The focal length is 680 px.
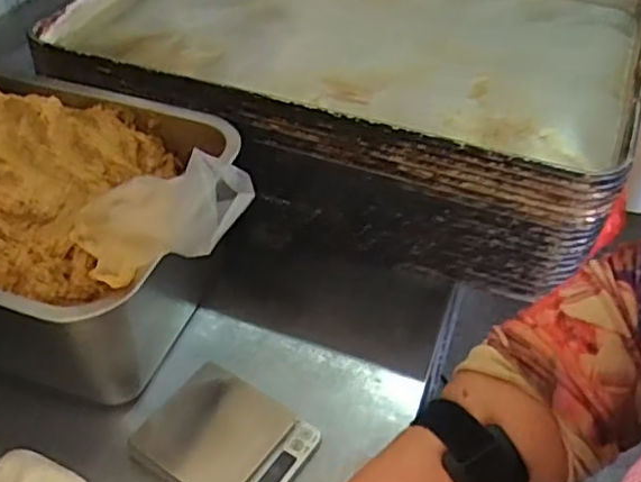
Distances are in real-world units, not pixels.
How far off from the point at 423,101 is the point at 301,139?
5.06 inches

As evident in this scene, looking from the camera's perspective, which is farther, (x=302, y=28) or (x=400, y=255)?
(x=302, y=28)

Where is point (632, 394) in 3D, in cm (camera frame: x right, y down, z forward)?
(15.6, 7.7, 33.9)

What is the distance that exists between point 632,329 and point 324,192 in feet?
1.24

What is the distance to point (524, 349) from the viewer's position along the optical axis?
351 millimetres

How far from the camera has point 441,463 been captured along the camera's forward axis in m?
0.33

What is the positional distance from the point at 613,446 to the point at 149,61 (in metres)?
0.60

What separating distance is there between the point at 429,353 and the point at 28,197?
374 millimetres

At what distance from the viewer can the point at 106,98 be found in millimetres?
657

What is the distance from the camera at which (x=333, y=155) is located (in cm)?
63.9

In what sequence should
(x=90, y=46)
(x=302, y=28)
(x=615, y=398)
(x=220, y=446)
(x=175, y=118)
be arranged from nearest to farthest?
(x=615, y=398), (x=220, y=446), (x=175, y=118), (x=90, y=46), (x=302, y=28)

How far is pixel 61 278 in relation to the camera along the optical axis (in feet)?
1.64

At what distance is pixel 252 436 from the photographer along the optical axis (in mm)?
549

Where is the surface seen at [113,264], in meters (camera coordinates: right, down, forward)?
(-0.144, 0.017, 0.470)

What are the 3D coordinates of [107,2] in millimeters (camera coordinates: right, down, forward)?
(-242, -268, 785)

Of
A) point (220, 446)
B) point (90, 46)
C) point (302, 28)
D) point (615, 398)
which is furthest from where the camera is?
point (302, 28)

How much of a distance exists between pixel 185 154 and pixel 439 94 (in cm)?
25.4

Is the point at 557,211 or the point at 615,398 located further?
the point at 557,211

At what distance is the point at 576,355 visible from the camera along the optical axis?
0.34 metres

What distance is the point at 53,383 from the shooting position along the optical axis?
58.7 cm

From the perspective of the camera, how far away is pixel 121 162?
61.3 centimetres

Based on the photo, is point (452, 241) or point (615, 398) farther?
point (452, 241)
